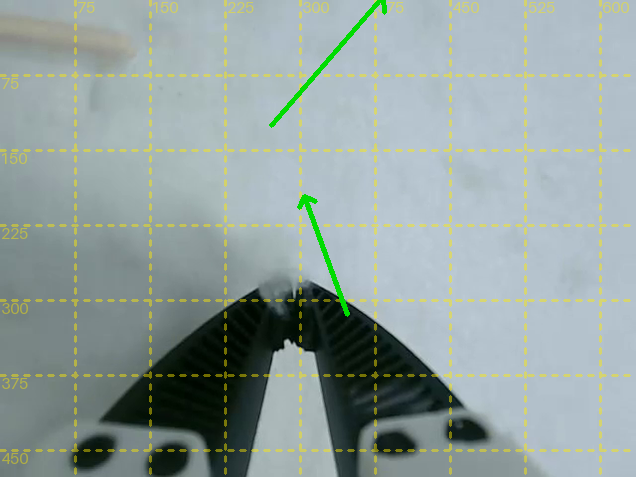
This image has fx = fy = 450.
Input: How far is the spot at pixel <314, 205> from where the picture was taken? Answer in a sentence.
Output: In this image, the depth of the spot at pixel <314, 205> is roughly 6.7 inches.
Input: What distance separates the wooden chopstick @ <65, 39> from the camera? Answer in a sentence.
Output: The estimated depth of the wooden chopstick @ <65, 39> from the camera is 5.8 inches.
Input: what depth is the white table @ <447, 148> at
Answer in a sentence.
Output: From where the picture was taken, the white table @ <447, 148> is about 7.2 inches away.
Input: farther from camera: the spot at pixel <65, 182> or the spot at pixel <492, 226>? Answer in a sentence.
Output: Between the spot at pixel <65, 182> and the spot at pixel <492, 226>, the more distant from the lens is the spot at pixel <492, 226>.
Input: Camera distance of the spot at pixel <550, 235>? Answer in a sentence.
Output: The camera is separated from the spot at pixel <550, 235> by 7.8 inches.
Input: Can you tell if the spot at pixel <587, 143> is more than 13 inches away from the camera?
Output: No
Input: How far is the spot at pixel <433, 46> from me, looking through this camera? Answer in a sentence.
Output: Seen from the camera, the spot at pixel <433, 46> lies at a depth of 7.4 inches.
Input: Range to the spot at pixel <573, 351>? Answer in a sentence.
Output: The distance between the camera and the spot at pixel <573, 351> comes out to 7.9 inches.
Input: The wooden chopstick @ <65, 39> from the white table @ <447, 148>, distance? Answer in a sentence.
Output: The vector from the wooden chopstick @ <65, 39> to the white table @ <447, 148> has a length of 5.6 inches.
